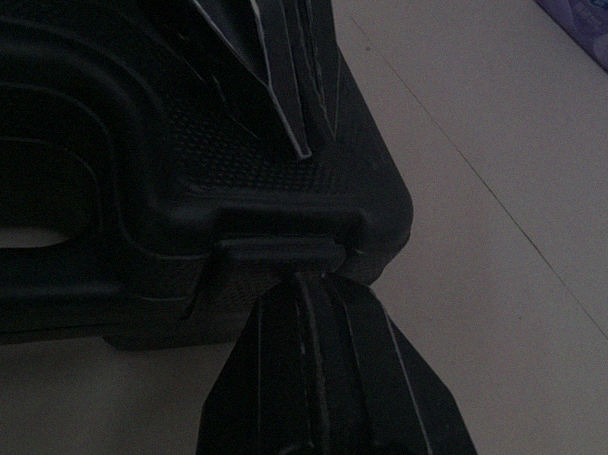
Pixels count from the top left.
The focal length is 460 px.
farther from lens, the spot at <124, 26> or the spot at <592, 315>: the spot at <592, 315>
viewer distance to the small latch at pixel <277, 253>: 9 cm
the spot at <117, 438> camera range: 10 cm
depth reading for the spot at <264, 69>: 9 cm
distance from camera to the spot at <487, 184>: 24 cm
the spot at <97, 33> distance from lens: 9 cm
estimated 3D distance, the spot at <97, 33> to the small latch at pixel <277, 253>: 6 cm
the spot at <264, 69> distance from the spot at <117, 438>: 9 cm
